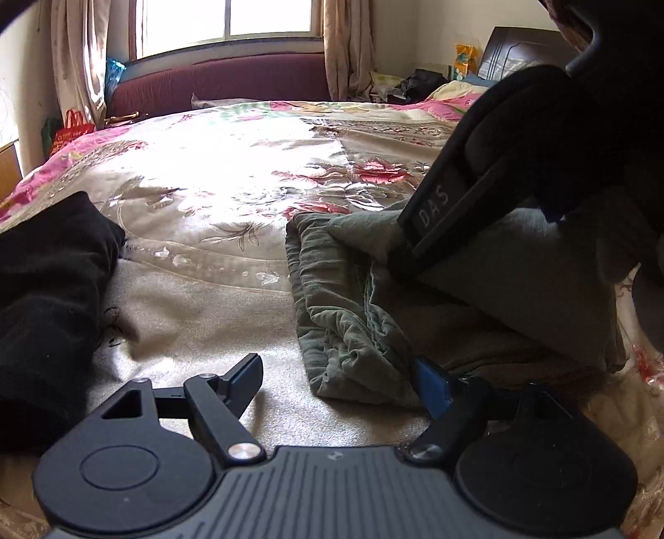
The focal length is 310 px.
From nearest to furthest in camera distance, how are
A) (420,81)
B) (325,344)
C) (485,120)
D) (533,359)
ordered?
(485,120), (533,359), (325,344), (420,81)

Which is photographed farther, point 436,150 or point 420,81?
point 420,81

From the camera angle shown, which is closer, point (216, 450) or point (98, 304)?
point (216, 450)

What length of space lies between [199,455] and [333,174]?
44.0cm

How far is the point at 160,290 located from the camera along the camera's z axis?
223mm

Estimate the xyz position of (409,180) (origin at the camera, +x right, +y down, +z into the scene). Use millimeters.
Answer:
(117, -165, 449)

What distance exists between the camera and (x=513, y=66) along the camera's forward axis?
102.3 centimetres

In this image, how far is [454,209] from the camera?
8.4 centimetres

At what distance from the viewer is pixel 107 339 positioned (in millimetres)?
190

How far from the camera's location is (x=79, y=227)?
0.679 ft

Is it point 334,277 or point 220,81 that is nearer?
point 334,277

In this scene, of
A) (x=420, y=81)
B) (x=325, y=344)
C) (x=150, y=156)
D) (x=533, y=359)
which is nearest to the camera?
(x=533, y=359)

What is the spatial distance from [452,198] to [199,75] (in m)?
2.310

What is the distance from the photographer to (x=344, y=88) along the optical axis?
1905 mm

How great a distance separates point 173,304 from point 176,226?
11.2 centimetres

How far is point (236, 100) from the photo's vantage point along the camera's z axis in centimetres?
168.0

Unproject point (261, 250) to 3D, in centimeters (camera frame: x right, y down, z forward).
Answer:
(-6.3, -3.3, 26.4)

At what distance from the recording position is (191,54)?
1.586 m

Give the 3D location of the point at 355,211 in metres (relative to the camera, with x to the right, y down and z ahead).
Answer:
(0.024, -0.086, 0.340)

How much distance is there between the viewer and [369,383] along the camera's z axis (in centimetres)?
14.3

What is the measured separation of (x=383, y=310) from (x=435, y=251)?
5.7cm

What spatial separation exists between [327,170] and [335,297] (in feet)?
1.091

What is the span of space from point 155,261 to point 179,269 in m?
0.030
